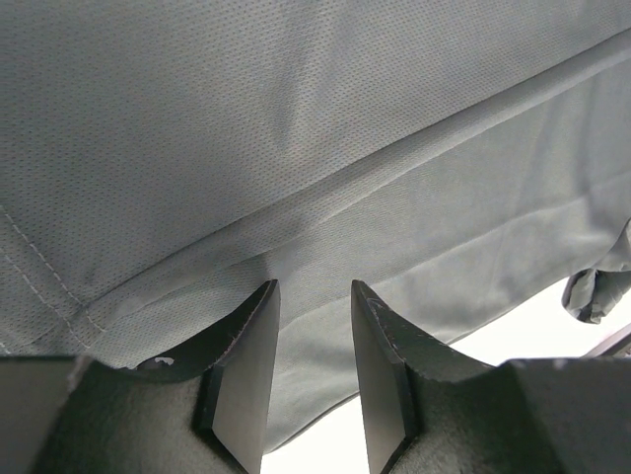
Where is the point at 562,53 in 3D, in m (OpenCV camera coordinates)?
(0.108, -0.083, 0.168)

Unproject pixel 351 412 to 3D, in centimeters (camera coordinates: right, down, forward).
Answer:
(2.4, 11.5, 26.3)

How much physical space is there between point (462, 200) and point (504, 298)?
0.124 metres

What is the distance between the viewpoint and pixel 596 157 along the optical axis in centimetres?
23.7

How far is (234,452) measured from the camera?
2.98 inches

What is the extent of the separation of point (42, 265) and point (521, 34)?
187 millimetres

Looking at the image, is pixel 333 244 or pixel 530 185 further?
pixel 530 185

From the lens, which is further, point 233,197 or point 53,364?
point 233,197

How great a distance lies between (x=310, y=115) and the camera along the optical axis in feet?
0.412

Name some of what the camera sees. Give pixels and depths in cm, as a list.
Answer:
- cloth (297,119): 12.4 cm

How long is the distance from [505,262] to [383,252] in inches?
4.50

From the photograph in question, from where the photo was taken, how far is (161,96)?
0.333 ft

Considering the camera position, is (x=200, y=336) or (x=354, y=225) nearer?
(x=200, y=336)

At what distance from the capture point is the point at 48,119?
0.092 meters

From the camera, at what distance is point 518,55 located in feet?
0.512

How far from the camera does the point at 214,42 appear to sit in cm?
10.1

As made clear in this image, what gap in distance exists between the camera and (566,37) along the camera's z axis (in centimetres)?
16.4

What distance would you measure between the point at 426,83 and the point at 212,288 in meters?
0.110
